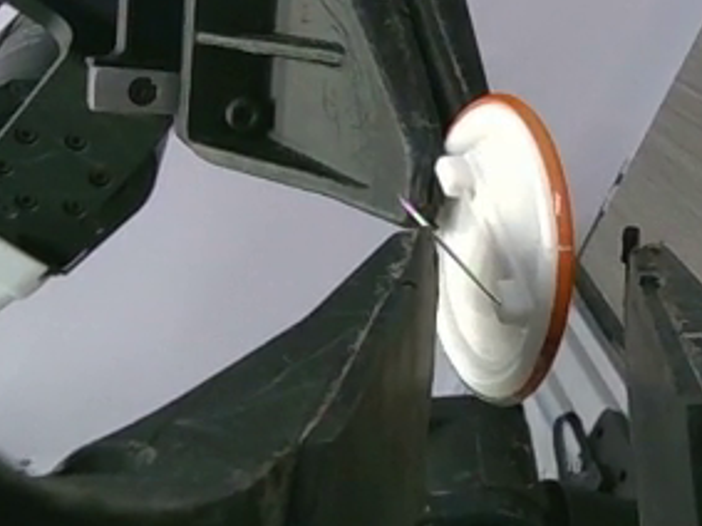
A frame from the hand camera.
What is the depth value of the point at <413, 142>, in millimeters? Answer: The point at <413, 142> sits about 161 mm away.
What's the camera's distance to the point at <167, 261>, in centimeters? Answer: Approximately 73.7 cm.
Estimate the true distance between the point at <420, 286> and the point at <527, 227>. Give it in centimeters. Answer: ~2.6 cm
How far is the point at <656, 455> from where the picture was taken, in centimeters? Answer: 9.4 cm, roughly.
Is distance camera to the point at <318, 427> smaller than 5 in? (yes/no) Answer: Yes.
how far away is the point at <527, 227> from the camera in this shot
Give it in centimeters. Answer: About 14.5 cm.
